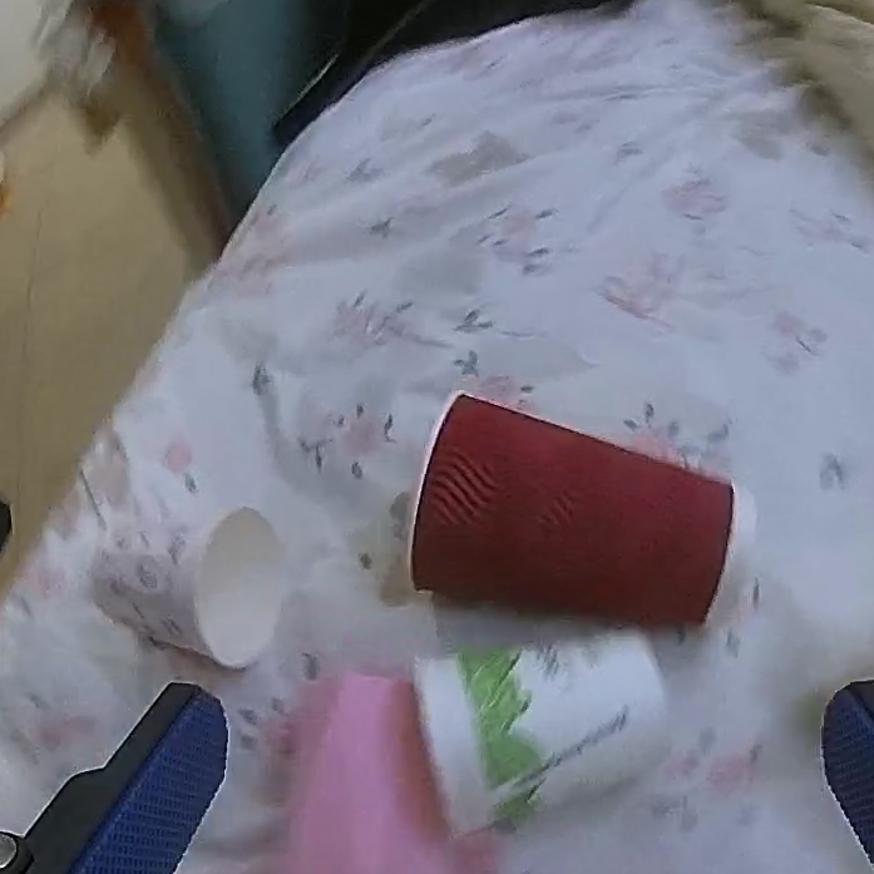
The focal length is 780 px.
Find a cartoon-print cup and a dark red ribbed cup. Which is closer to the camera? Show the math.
Cartoon-print cup: pixel (523, 730), depth ≈ 24.7 cm
Dark red ribbed cup: pixel (537, 515), depth ≈ 28.9 cm
Depths: 24.7 < 28.9
Closer: cartoon-print cup
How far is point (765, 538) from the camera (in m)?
0.344
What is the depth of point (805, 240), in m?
0.441
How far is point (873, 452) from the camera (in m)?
0.360
